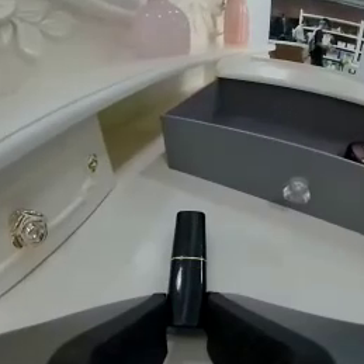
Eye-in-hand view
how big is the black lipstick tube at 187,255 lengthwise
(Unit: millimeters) ~68 mm.
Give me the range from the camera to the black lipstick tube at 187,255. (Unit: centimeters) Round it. ~12 cm.
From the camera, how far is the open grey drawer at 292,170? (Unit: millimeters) ~140 mm.
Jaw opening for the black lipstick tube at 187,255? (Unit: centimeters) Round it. ~2 cm.
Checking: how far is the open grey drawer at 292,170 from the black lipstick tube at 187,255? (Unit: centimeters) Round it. ~9 cm.
